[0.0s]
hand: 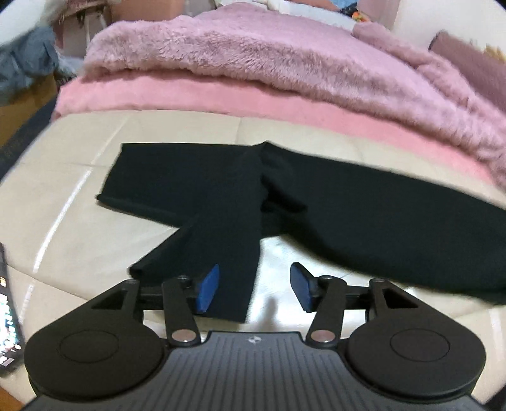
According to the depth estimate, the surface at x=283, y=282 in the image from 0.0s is 20 cm from the camera.
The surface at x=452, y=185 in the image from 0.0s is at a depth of 35 cm.
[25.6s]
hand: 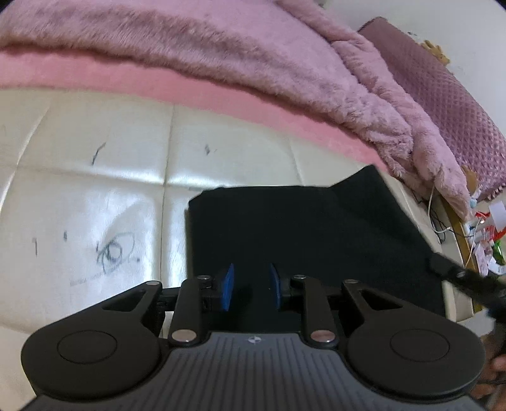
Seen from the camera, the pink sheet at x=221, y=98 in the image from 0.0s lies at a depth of 38 cm.
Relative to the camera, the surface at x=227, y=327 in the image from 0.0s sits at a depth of 17 cm.
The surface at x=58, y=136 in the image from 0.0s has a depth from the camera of 31 cm.
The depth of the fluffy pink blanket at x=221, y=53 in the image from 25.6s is 34 cm.
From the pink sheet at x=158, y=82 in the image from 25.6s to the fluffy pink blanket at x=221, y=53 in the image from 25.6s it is 12 cm.
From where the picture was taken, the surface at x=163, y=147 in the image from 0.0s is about 27 cm away.
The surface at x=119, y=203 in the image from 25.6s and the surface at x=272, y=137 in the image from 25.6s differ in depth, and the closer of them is the surface at x=119, y=203 in the image from 25.6s.
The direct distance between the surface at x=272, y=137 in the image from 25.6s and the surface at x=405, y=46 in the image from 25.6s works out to 197 cm.
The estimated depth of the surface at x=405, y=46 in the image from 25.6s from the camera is 128 cm.
